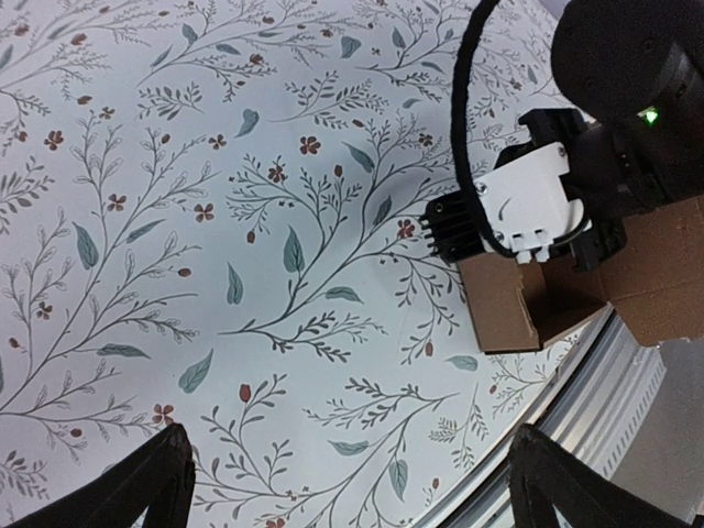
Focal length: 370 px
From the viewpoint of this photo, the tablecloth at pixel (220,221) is 0.238 metres away.
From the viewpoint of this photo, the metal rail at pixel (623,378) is 0.334 metres away.
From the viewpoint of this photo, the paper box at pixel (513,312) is 0.237 metres away.
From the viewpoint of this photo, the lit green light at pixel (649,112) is 0.092 metres away.
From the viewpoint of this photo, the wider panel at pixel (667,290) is 0.208 metres away.
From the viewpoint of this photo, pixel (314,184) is 0.266 metres away.
